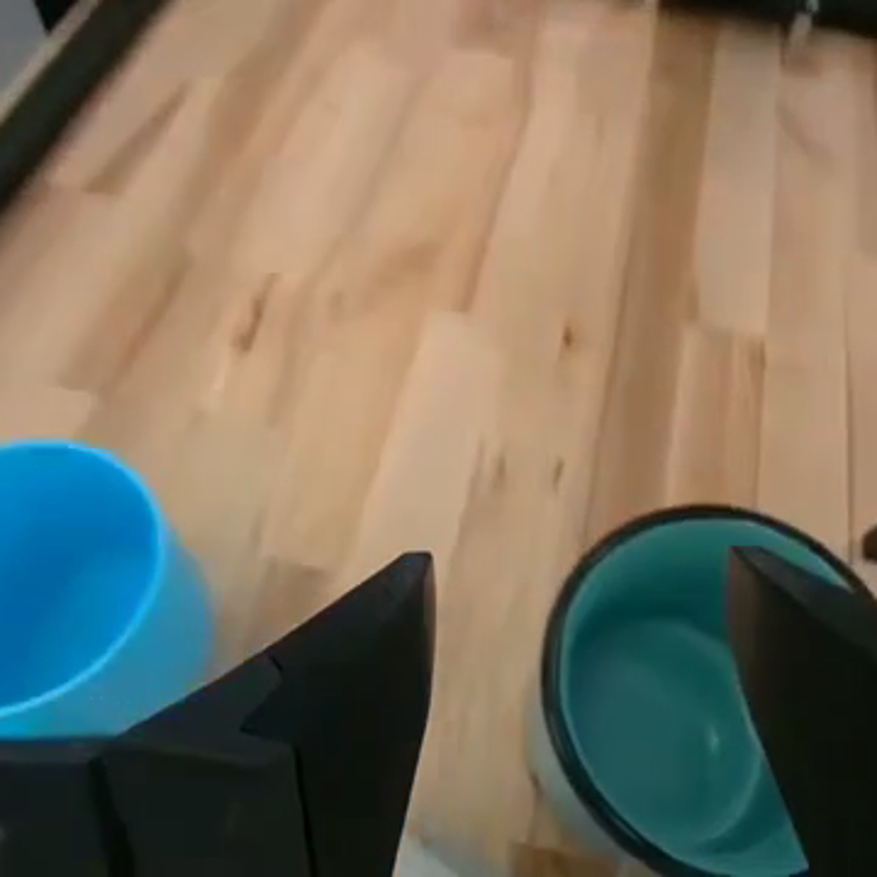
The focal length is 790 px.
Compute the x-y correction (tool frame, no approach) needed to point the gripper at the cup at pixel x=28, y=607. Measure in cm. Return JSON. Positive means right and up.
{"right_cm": -19.0, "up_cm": -10.2}
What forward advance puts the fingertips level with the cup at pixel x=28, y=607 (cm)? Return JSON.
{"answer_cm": 15.9}
